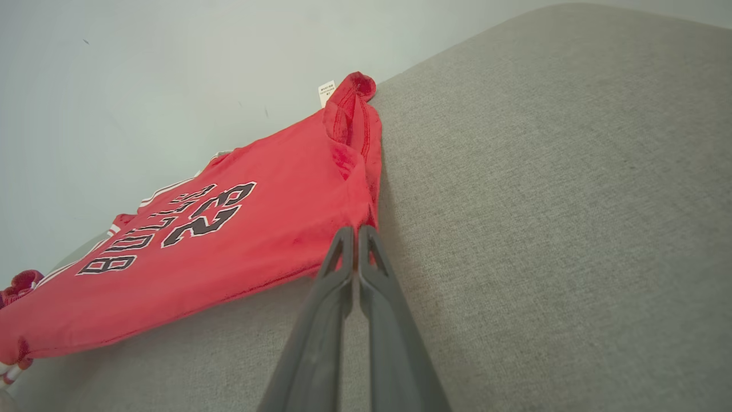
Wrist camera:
From the lens, the point at 120,91 is about 50 centimetres away.
The point at 117,206 has a depth from the camera of 65 centimetres.
Between the point at 384,125 and the point at 117,206, the distance is 72 centimetres.
With the point at 261,361 set to zero depth, the point at 384,125 sits at 11 centimetres.
Comparing how far the point at 190,216 and the point at 277,28 are from the camera, the farther is the point at 277,28.
Taking depth into account, the point at 190,216 and the point at 277,28 are 37 centimetres apart.
The distance between the lens and the point at 546,31 is 28 centimetres.
